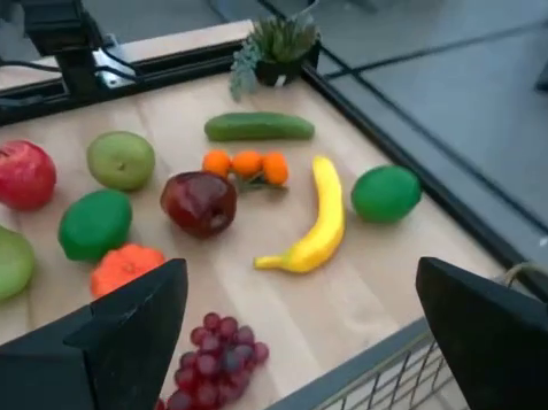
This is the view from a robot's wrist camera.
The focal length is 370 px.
Prompt: Should the operator aim the camera further left or right to frame the dark red fruit at (180, 396) in the middle?
Response: Left

Prompt: Suppose a robot must pull the lime at (385, 193), not push it, so it ends up further off-centre in the image. Which side of the lime at (385, 193) should the gripper hold, right or left?
Response: Right

Prompt: With two side-by-side cameras at this spot, which would have the smaller pixel offset between views: the dark red fruit at (180, 396) or the lime at (385, 193)?
Response: The lime

Prompt: If the picture were rotated 90 degrees clockwise, would the darker red fruit at (211, 319) appear below or above the lime at (385, 193)?
Response: Above

